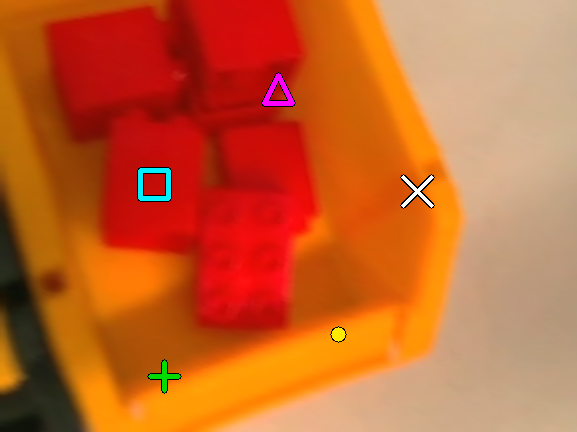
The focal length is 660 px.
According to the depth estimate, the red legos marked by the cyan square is 226 millimeters from the camera.
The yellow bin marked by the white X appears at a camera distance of 202 millimeters.
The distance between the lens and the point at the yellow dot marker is 215 millimeters.
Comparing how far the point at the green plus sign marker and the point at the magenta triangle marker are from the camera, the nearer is the point at the green plus sign marker.
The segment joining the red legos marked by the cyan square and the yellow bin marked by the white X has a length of 88 millimeters.
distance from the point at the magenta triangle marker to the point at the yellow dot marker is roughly 91 millimeters
